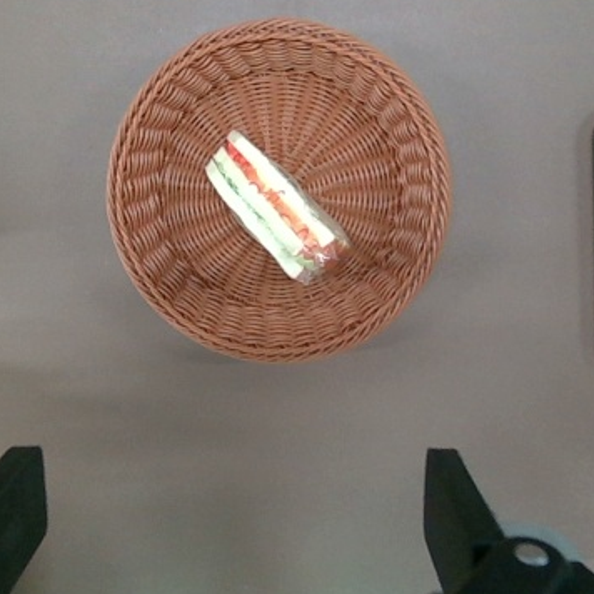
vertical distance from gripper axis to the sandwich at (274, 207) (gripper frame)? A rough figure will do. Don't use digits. up: twenty-eight millimetres
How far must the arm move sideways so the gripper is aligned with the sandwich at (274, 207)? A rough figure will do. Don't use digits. right: three millimetres
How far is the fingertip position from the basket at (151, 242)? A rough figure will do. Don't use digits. four hundred thirty-nine millimetres
